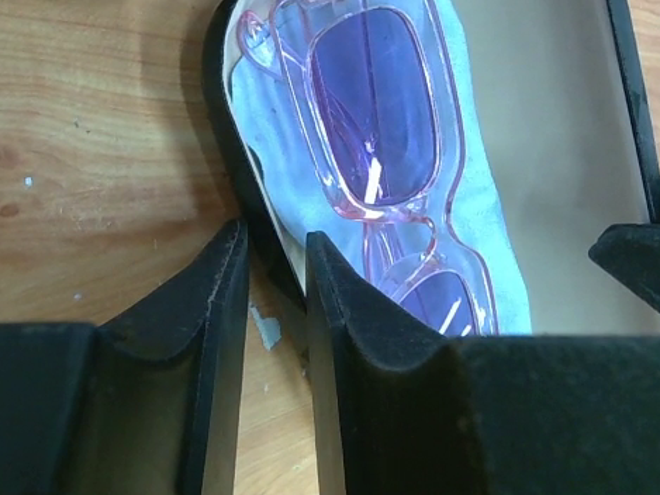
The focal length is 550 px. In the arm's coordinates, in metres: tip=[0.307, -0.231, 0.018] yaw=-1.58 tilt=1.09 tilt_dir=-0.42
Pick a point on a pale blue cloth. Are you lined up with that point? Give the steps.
Pale blue cloth: at (460, 208)
Where the gripper would land, going straight down: (275, 239)
Offset right in the picture ~ 0.040 m
Offset up in the picture ~ 0.009 m
Picture right, in the arm's axes = (cos(yaw), sin(yaw)) = (cos(-1.58), sin(-1.58)) = (-0.009, -1.000)
Picture up, in the arm's axes = (-sin(yaw), cos(yaw)) = (1.000, -0.009)
Move = offset right * picture right + offset up * picture up = 0.040 * (-0.009, -1.000) + 0.009 * (1.000, -0.009) = (0.009, -0.040) m
New position = tip + move = (0.307, -0.231) + (0.009, -0.040) = (0.316, -0.271) m
Length of the move = sqrt(0.009**2 + (-0.040)**2) = 0.041 m
Lined up (within 0.02 m)? 0.041 >= 0.02, so no
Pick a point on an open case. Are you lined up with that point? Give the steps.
Open case: at (552, 68)
Where the gripper would land, going straight down: (275, 239)
Offset right in the picture ~ 0.050 m
Offset up in the picture ~ 0.046 m
Picture right, in the arm's axes = (cos(yaw), sin(yaw)) = (cos(-1.58), sin(-1.58)) = (-0.009, -1.000)
Picture up, in the arm's axes = (-sin(yaw), cos(yaw)) = (1.000, -0.009)
Move = offset right * picture right + offset up * picture up = 0.050 * (-0.009, -1.000) + 0.046 * (1.000, -0.009) = (0.046, -0.050) m
New position = tip + move = (0.307, -0.231) + (0.046, -0.050) = (0.353, -0.281) m
Length of the move = sqrt(0.046**2 + (-0.050)**2) = 0.068 m
Lined up (within 0.02 m)? 0.068 >= 0.02, so no
